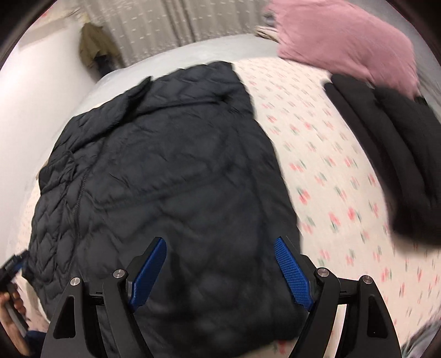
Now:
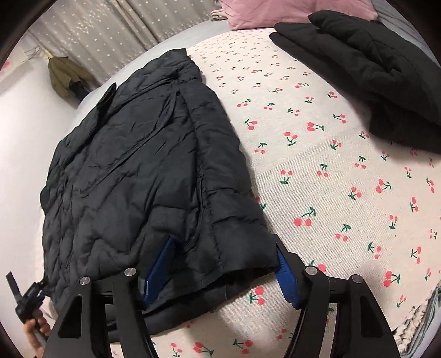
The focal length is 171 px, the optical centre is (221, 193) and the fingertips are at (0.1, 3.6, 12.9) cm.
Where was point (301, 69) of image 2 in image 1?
[352, 142]
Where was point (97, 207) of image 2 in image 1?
[123, 237]
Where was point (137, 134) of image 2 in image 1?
[183, 164]
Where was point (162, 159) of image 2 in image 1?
[224, 221]
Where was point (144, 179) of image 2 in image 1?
[199, 235]
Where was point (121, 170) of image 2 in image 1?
[163, 206]
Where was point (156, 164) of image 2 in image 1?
[216, 224]
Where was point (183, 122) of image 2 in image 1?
[243, 176]
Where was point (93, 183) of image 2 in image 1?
[116, 200]
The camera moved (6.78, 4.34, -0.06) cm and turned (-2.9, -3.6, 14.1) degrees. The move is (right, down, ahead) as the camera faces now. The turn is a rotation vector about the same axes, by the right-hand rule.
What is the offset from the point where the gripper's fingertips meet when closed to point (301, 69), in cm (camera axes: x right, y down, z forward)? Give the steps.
In image 1: (352, 142)
Lens distortion: too large to triangulate
Depth by eye ≈ 18.1 cm
Right of the camera ≈ 11.8 cm
Down from the camera ≈ -18.2 cm
Offset = (right, down, depth) − fingertips = (11.8, -18.2, 18.1) − (0.1, 3.6, 12.9) = (11.7, -21.8, 5.2) cm
Would closing now pinch that exact spot? no
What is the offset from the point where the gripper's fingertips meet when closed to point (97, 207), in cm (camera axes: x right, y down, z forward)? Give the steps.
In image 1: (123, 237)
Lens distortion: too large to triangulate
Depth by eye ≈ 16.0 cm
Right of the camera ≈ -14.5 cm
Down from the camera ≈ 1.7 cm
Offset = (right, down, depth) − fingertips = (-14.5, 1.7, 16.0) − (0.1, 3.6, 12.9) = (-14.6, -1.9, 3.1) cm
Would closing now pinch that exact spot? no
